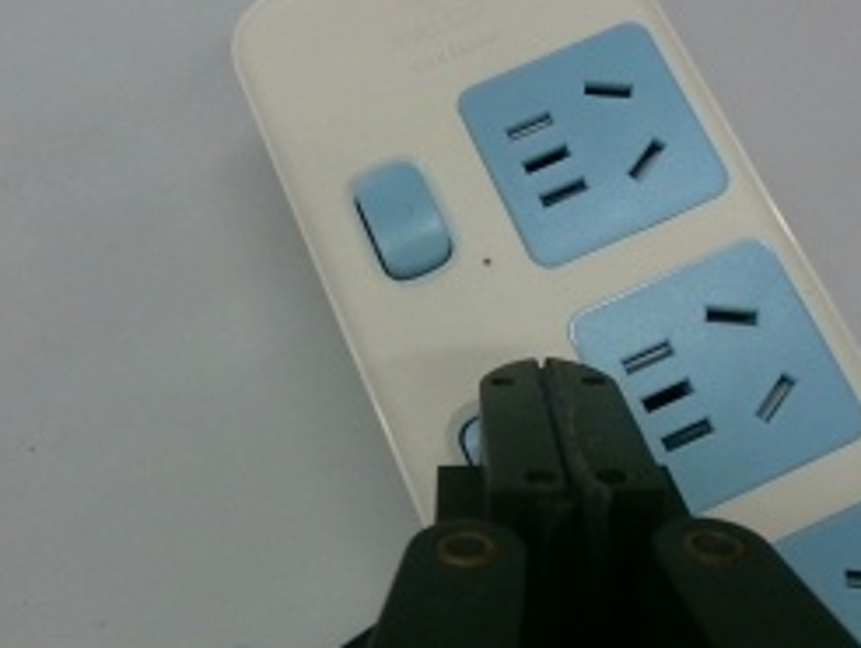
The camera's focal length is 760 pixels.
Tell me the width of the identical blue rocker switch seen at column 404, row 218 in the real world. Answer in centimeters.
Roughly 1.1 cm
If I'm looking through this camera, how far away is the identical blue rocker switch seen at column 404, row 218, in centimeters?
Roughly 11.8 cm
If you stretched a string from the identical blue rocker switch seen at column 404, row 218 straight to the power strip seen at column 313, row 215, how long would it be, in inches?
Roughly 0.6 in
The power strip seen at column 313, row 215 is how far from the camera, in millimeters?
Roughly 121 mm
